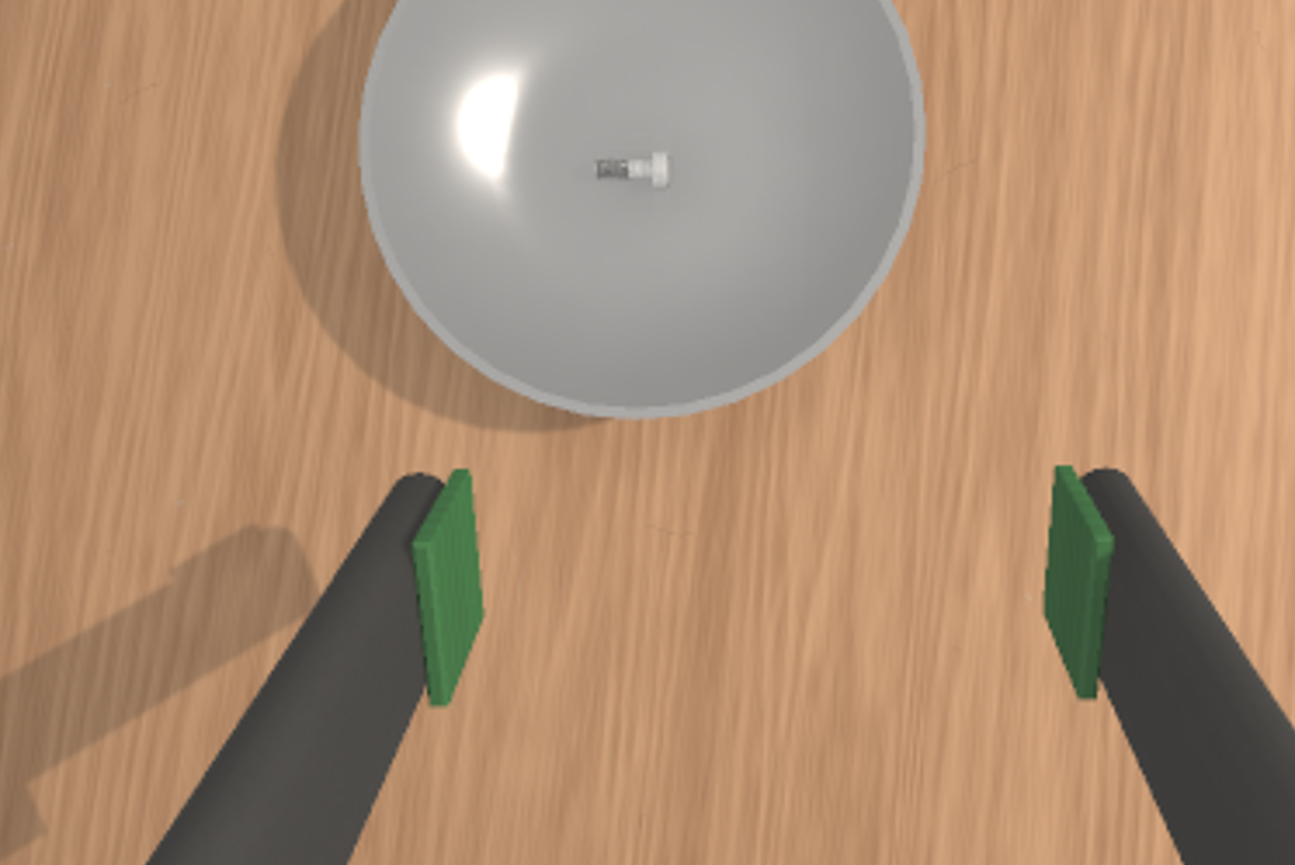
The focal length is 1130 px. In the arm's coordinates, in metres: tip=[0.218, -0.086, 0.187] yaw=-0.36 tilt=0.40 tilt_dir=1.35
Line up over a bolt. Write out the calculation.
Bolt: pixel (637, 168)
Spot straight below the gripper: (800, 453)
Offset right in the image ≈ -0.047 m
Offset up in the image ≈ 0.085 m
Image right, in the arm's axes = (cos(yaw), sin(yaw)) = (cos(-0.36), sin(-0.36)) = (0.936, -0.352)
Image up, in the arm's axes = (-sin(yaw), cos(yaw)) = (0.352, 0.936)
Move = offset right · image right + offset up · image up = -0.047 · (0.936, -0.352) + 0.085 · (0.352, 0.936) = (-0.014, 0.096) m
Goal = tip + move = (0.218, -0.086) + (-0.014, 0.096) = (0.204, 0.010) m
Length of the move = √((-0.014)² + 0.096²) = 0.097 m
Already lined up (within 0.02 m)? 0.097 ≥ 0.02, so no
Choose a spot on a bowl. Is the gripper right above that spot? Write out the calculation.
Bowl: pixel (630, 71)
Spot straight below the gripper: (800, 453)
Offset right in the image ≈ -0.051 m
Offset up in the image ≈ 0.116 m
Image right, in the arm's axes = (cos(yaw), sin(yaw)) = (cos(-0.36), sin(-0.36)) = (0.936, -0.352)
Image up, in the arm's axes = (-sin(yaw), cos(yaw)) = (0.352, 0.936)
Move = offset right · image right + offset up · image up = -0.051 · (0.936, -0.352) + 0.116 · (0.352, 0.936) = (-0.007, 0.127) m
Goal = tip + move = (0.218, -0.086) + (-0.007, 0.127) = (0.211, 0.041) m
Length of the move = √((-0.007)² + 0.127²) = 0.127 m
Lined up (within 0.02 m)? 0.127 ≥ 0.02, so no
